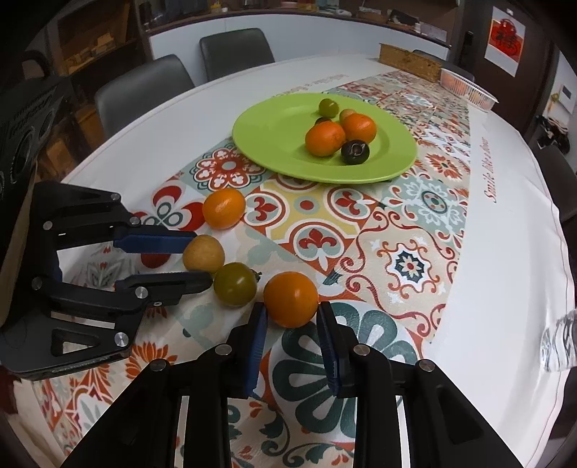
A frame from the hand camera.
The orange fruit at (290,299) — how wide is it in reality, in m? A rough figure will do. 0.03 m
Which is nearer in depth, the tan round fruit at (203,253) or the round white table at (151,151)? the tan round fruit
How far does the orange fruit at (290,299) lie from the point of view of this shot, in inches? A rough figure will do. 4 in
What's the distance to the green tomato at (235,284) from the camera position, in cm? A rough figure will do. 13 cm
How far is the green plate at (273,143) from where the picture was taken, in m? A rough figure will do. 0.23 m
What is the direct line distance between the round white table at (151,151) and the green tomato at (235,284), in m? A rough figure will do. 0.26 m
